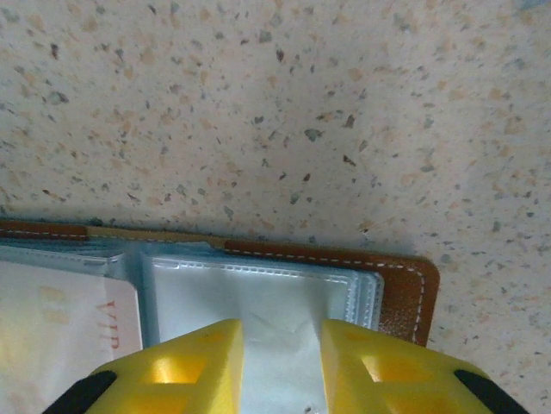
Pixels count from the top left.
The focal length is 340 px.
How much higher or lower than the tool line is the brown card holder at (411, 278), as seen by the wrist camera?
Move 1.1 centimetres up.
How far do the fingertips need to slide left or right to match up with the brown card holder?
My estimate is 3.8 centimetres right.
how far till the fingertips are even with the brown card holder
I'd say 1.1 centimetres.
